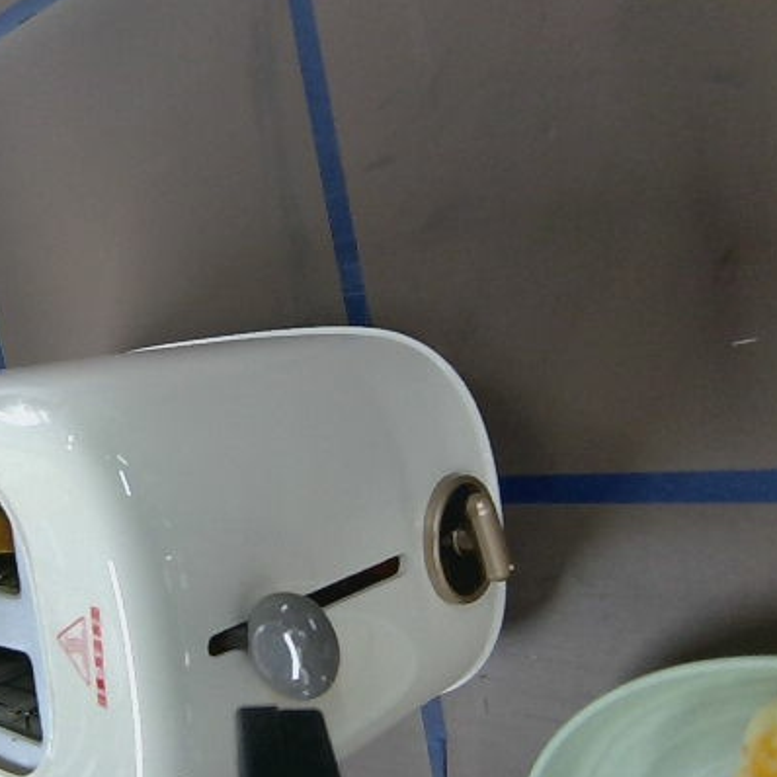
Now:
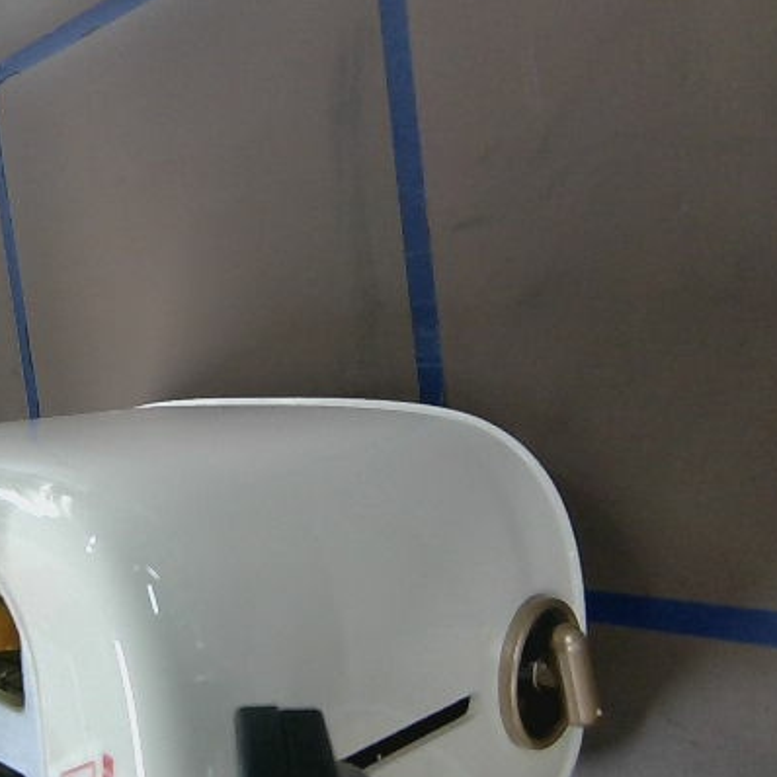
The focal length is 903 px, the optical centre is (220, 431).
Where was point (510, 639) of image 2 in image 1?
[431, 510]
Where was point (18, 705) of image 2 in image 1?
[15, 593]
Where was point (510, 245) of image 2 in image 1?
[414, 179]
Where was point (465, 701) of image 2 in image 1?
[395, 560]
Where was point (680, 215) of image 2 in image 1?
[551, 139]
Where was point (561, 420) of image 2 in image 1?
[469, 329]
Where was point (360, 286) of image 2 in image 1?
[289, 229]
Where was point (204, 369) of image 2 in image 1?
[157, 321]
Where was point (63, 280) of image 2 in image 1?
[21, 252]
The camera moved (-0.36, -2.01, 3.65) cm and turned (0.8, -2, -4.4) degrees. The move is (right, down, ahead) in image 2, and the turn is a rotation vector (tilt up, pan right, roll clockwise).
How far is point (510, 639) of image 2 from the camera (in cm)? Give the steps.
Same point in image 1: (431, 510)
Lens distortion: small
With the camera's turn undone = (431, 510) rotated by (-0.8, 2, 4.4) degrees = (458, 541)
Parallax in y = 541 - 639 = -98 px
Pixels from centre = 541 - 431 = 110 px
Depth = (focal length * move down - pixels from centre * move ahead) / parallax = (903 * (-2.01) - 110 * 3.65) / (-98) = (-1815.03 - 401.5) / (-98) = -2216.53 / (-98) = 22.6 cm
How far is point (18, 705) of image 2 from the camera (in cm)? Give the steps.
Same point in image 1: (15, 593)
Lens distortion: small
With the camera's turn undone = (15, 593) rotated by (-0.8, 2, 4.4) degrees = (35, 590)
Parallax in y = 590 - 705 = -115 px
Pixels from centre = 590 - 431 = 159 px
Depth = (focal length * move down - pixels from centre * move ahead) / parallax = (903 * (-2.01) - 159 * 3.65) / (-115) = (-1815.03 - 580.35) / (-115) = -2395.38 / (-115) = 20.8 cm
